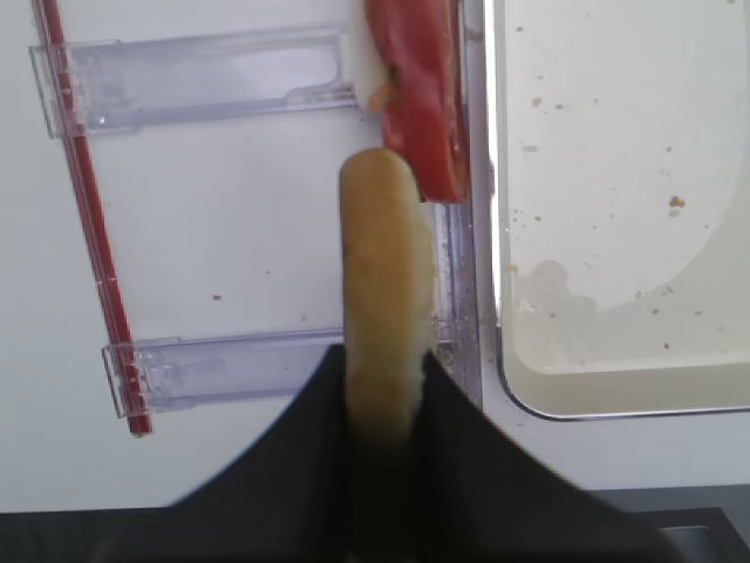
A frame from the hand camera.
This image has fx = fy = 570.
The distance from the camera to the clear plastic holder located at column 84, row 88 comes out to 25.4 cm.
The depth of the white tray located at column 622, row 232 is 25.6 cm.
